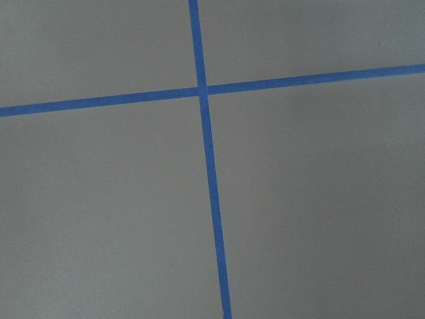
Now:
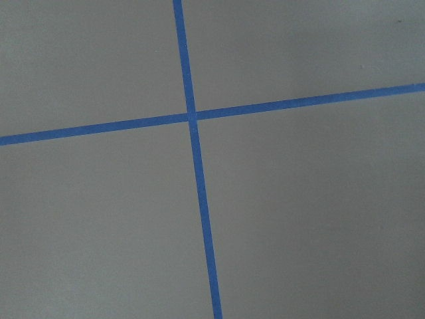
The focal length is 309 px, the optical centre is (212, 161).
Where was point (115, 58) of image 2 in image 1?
[123, 28]
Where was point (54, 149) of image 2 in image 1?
[59, 121]
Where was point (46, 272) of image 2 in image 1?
[48, 249]
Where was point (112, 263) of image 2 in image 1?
[117, 241]
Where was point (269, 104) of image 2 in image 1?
[283, 79]
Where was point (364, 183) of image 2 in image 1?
[380, 165]
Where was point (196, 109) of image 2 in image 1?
[207, 84]
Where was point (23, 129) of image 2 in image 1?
[26, 100]
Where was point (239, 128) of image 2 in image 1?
[251, 104]
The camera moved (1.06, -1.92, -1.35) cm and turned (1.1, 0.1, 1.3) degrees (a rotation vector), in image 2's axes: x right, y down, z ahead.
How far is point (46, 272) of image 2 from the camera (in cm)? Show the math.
Match in image 1: (48, 249)
Lens distortion: small
Corrected for the turn = (48, 249) rotated by (-1.1, -0.1, -1.3) degrees = (48, 259)
Shift in y = 259 - 272 = -13 px
Pixels from centre = 259 - 161 = 98 px
Depth = (focal length * move down - pixels from centre * move ahead) / shift = (309 * (-1.92) - 98 * (-1.35)) / (-13) = (-593.28 - (-132.3)) / (-13) = -460.98 / (-13) = 35.5 cm
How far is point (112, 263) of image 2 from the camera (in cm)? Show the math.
Match in image 1: (117, 241)
Lens distortion: small
Corrected for the turn = (117, 241) rotated by (-1.1, -0.1, -1.3) degrees = (118, 250)
Shift in y = 250 - 263 = -13 px
Pixels from centre = 250 - 161 = 89 px
Depth = (focal length * move down - pixels from centre * move ahead) / shift = (309 * (-1.92) - 89 * (-1.35)) / (-13) = (-593.28 - (-120.15)) / (-13) = -473.13 / (-13) = 36.4 cm
